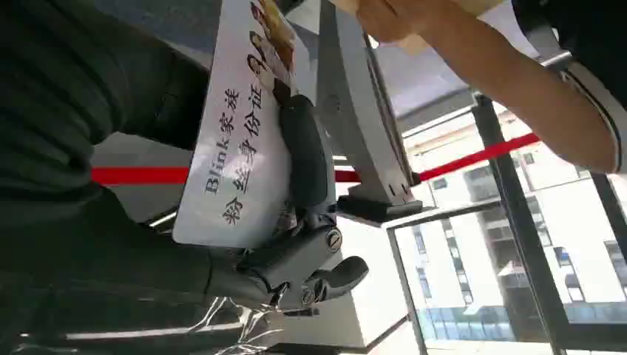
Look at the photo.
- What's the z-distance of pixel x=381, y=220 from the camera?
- 1.14 metres.
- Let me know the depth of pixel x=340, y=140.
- Depth: 1.43 metres.
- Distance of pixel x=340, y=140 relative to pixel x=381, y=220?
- It's about 0.45 metres.
